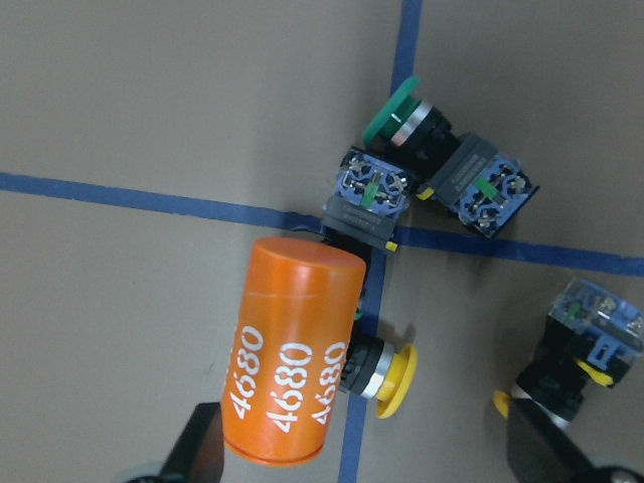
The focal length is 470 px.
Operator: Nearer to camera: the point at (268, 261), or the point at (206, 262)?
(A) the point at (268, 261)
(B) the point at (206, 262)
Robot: A
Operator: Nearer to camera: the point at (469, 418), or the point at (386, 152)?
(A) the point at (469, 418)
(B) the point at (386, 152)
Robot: B
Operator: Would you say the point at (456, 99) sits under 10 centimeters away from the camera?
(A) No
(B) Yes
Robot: A
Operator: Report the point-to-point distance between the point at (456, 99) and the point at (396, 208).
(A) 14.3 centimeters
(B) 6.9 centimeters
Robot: B
